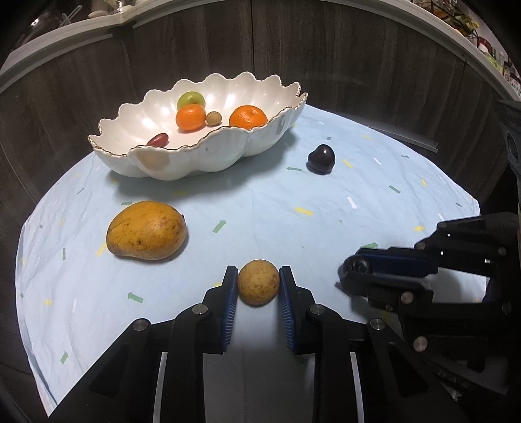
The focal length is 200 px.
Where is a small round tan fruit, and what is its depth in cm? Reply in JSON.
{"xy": [257, 282], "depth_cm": 10.5}
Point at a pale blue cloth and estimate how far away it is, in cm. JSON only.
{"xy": [306, 243], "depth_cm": 14.7}
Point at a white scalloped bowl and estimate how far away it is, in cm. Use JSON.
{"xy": [208, 149], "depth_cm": 13.8}
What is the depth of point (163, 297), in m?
0.122
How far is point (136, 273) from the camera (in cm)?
13.2
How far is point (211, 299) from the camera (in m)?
0.088
